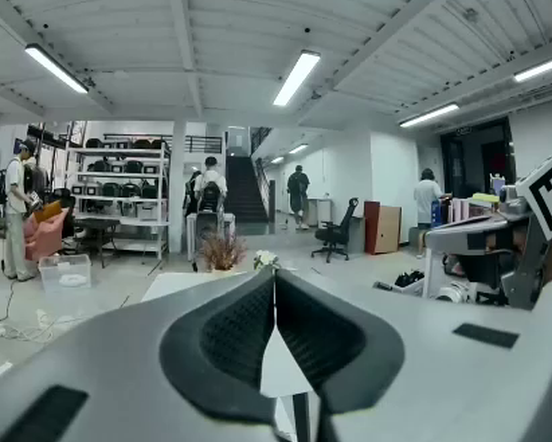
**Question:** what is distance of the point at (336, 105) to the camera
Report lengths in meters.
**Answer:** 3.227 m.

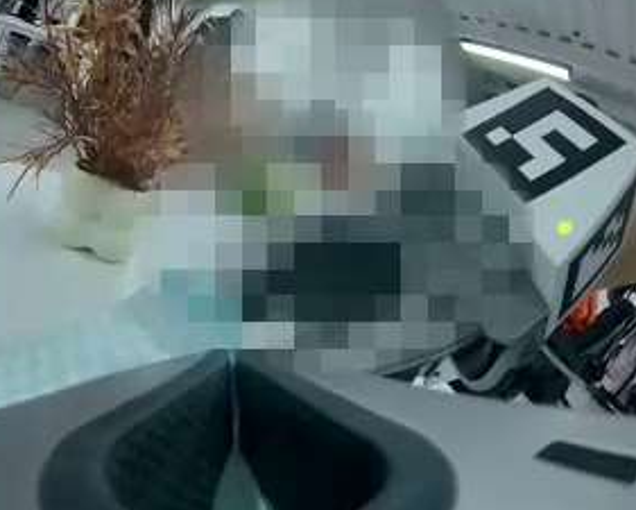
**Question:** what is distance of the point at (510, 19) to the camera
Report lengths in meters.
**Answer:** 2.894 m.

